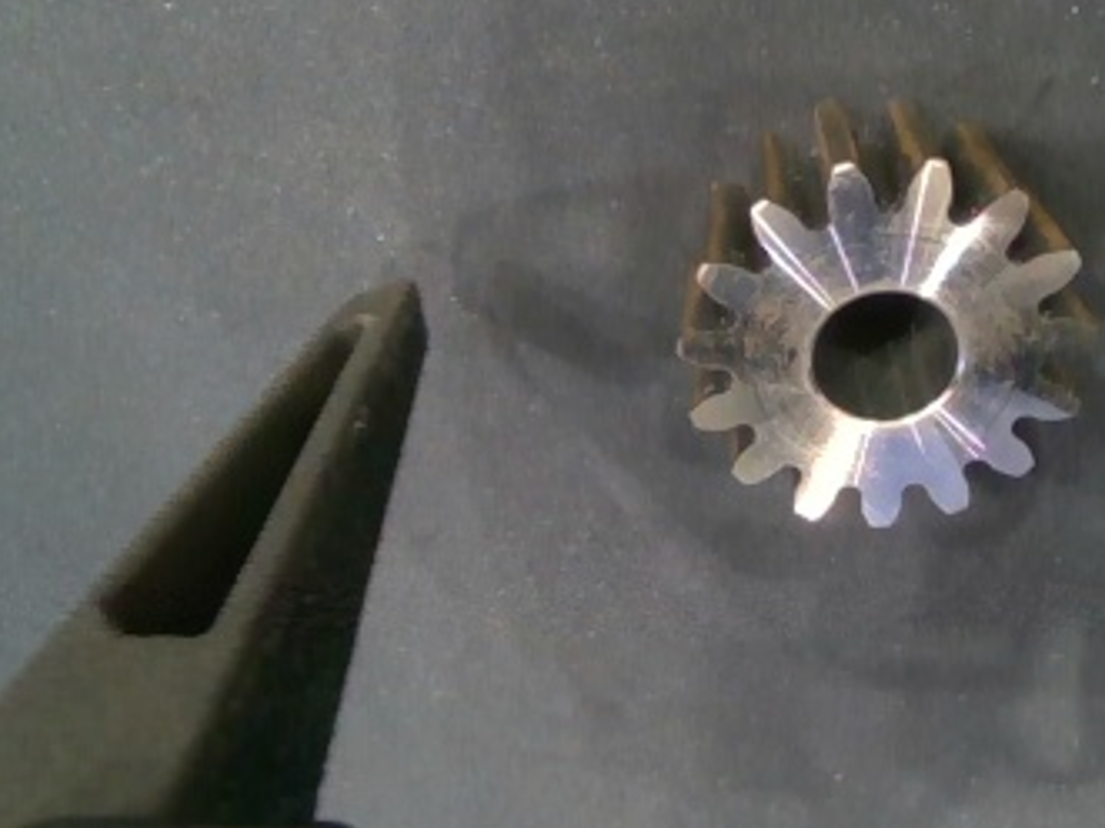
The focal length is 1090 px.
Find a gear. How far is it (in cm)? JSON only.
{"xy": [896, 295], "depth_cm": 12.2}
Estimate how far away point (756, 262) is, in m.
0.117
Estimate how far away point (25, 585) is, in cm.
16.5
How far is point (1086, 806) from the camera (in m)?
0.179
